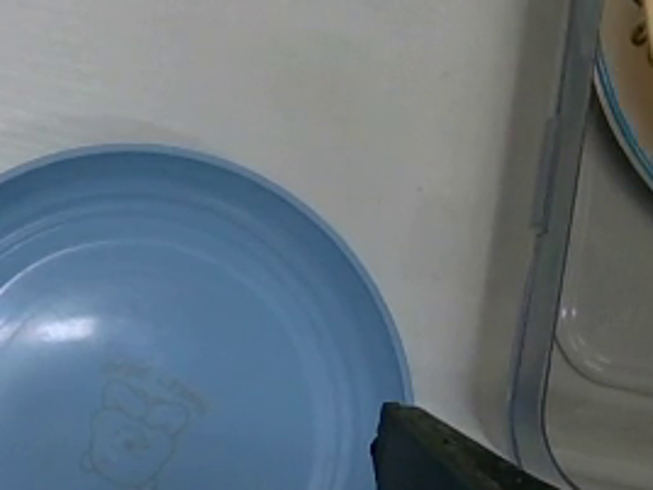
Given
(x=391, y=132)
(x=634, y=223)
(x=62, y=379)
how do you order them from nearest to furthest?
(x=62, y=379) → (x=391, y=132) → (x=634, y=223)

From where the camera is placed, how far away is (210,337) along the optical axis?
0.350 metres

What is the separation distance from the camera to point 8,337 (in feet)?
1.070

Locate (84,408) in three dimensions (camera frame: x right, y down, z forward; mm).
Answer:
(-87, 58, 332)

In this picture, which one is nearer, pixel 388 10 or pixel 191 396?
pixel 191 396

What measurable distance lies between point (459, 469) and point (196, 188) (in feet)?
0.799

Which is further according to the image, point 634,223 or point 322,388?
point 634,223

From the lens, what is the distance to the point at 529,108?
407 millimetres

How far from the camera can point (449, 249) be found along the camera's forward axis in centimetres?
38.9

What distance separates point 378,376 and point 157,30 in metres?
0.154

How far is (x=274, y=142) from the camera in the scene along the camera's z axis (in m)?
0.372

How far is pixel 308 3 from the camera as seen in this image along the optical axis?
1.260ft

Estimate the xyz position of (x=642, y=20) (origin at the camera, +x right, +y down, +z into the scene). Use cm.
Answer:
(11.2, -8.1, 37.9)

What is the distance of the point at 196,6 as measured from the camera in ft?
1.214

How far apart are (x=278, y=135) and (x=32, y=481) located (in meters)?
0.159

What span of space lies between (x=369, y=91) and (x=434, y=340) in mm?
100

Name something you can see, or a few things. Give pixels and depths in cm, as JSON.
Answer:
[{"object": "blue plate", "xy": [125, 425], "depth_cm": 33.6}]

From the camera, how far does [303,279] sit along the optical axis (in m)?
0.356
